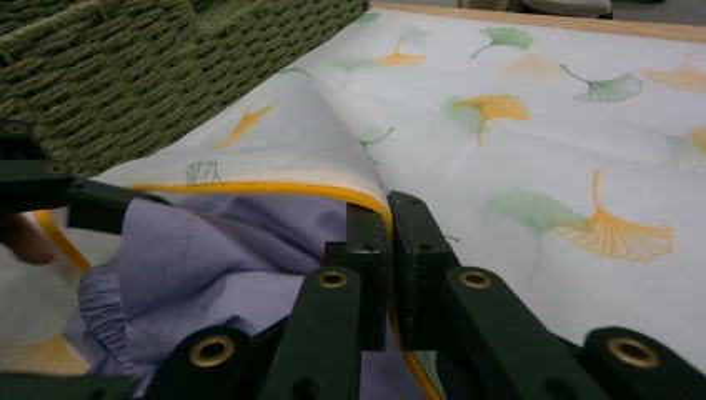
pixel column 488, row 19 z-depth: 38 centimetres
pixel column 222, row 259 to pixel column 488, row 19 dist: 38 centimetres
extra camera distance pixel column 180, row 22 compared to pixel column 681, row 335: 11 centimetres
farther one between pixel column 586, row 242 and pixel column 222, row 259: Pixel column 586, row 242
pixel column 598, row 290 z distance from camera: 17 centimetres
